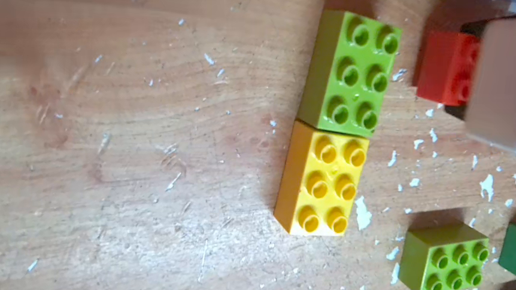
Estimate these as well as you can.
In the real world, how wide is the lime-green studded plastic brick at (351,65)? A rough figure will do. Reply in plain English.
The estimated width of the lime-green studded plastic brick at (351,65) is 36 mm.

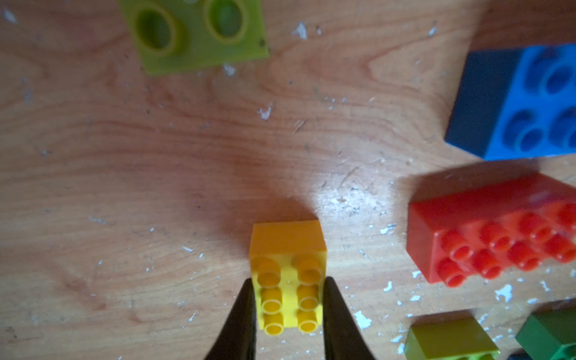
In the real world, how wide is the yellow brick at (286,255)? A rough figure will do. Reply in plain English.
The estimated width of the yellow brick at (286,255) is 30 mm.

